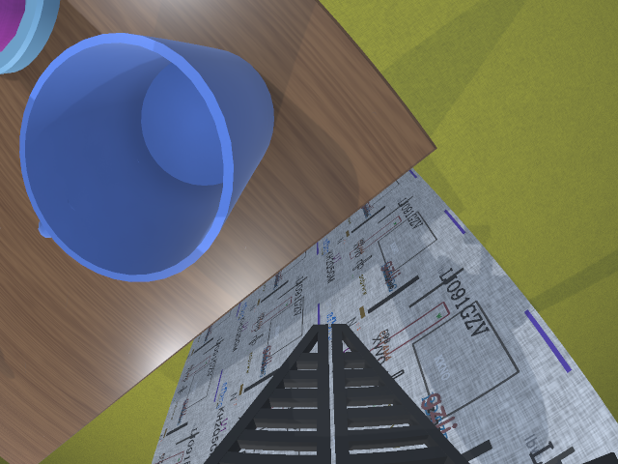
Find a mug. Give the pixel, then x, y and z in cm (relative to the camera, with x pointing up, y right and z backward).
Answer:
(141, 150), at (4.7, -9.8, -19.2)

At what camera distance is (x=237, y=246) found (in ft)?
0.76

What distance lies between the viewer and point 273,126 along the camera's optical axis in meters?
0.20

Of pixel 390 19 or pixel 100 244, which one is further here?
pixel 390 19

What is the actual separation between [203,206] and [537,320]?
15.08 inches

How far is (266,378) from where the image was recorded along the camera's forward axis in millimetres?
696

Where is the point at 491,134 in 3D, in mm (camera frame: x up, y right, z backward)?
(298, 551, -973)

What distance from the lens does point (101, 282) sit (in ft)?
0.81

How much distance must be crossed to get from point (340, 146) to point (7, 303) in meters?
0.34

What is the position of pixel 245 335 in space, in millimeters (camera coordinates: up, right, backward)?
(-273, -170, -922)

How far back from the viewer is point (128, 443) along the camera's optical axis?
171.9cm

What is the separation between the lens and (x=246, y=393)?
70.2 cm

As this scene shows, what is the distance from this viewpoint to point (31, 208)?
22.1cm

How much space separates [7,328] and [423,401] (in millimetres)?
483

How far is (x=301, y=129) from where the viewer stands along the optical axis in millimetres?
198

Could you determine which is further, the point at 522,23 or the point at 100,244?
the point at 522,23

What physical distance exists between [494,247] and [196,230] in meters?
1.21
